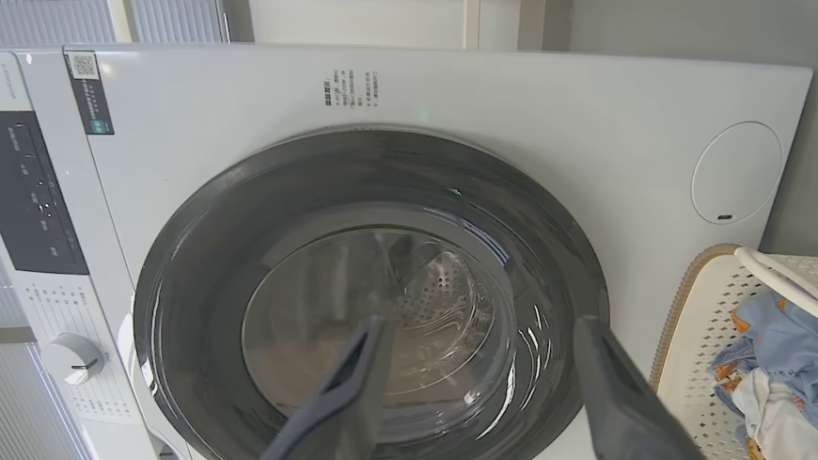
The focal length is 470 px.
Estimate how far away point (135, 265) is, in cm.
41.7
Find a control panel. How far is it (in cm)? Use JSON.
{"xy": [17, 190], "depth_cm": 38.1}
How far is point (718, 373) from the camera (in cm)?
50.6
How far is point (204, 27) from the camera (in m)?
1.09
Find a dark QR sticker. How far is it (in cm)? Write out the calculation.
Position in the image: (89, 91)
Opposite edges: (78, 49), (101, 135)
Size in pixels = √((101 - 78)² + (135 - 49)²) = 89 px
Actual size ≈ 6.5 cm
Depth = focal length · actual size / size in pixels = 470 · 6.5 / 89 = 34.3 cm
